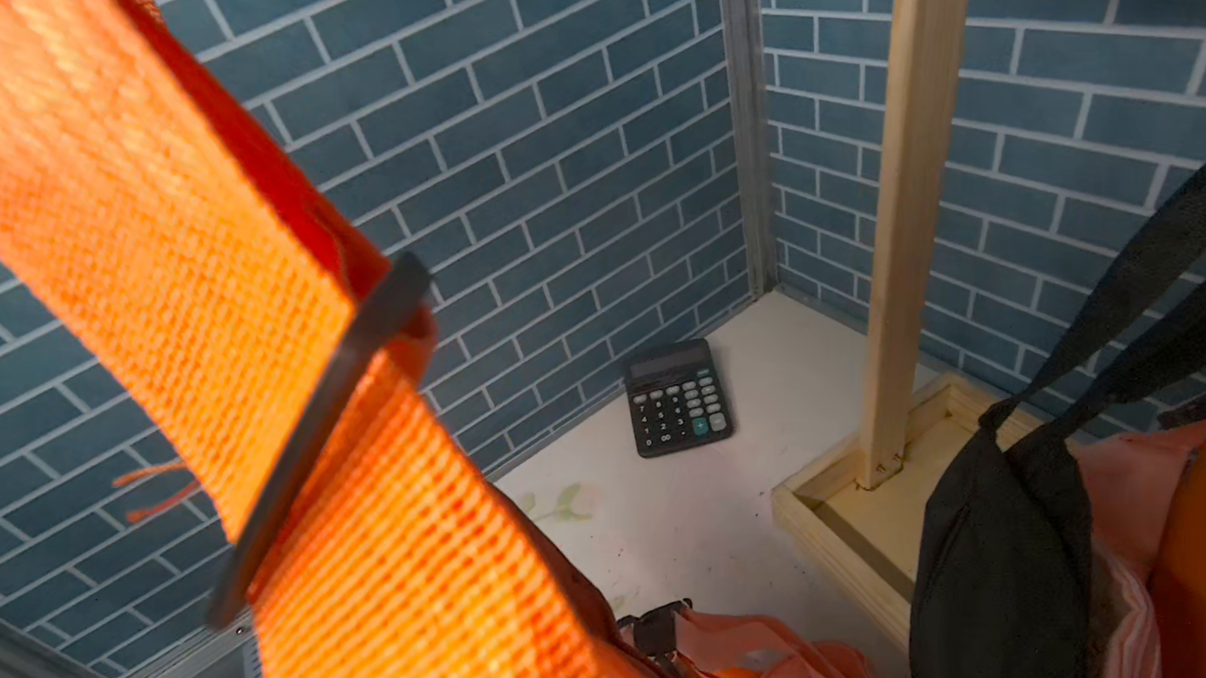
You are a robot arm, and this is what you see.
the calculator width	118 mm.
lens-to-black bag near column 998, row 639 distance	352 mm.
